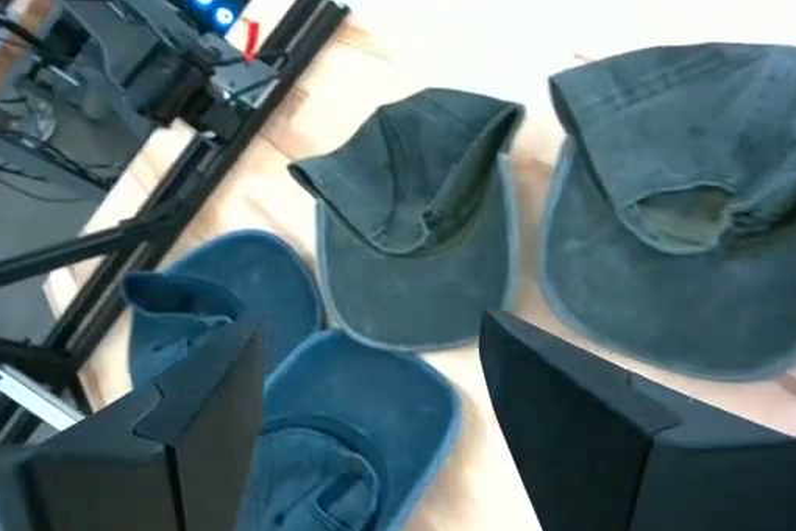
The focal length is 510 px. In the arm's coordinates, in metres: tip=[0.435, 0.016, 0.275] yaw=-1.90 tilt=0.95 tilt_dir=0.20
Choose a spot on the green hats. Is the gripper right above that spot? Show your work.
Green hats: pixel (419, 208)
Spot straight below the gripper: (608, 431)
Offset right in the image ≈ -0.110 m
Offset up in the image ≈ 0.186 m
Image right, in the arm's axes = (cos(yaw), sin(yaw)) = (cos(-1.90), sin(-1.90)) = (-0.323, -0.946)
Image up, in the arm's axes = (-sin(yaw), cos(yaw)) = (0.946, -0.323)
Move = offset right * image right + offset up * image up = -0.110 * (-0.323, -0.946) + 0.186 * (0.946, -0.323) = (0.211, 0.044) m
New position = tip + move = (0.435, 0.016) + (0.211, 0.044) = (0.646, 0.060) m
Length of the move = sqrt(0.211^2 + 0.044^2) = 0.216 m
Lined up (within 0.02 m)? 0.216 >= 0.02, so no
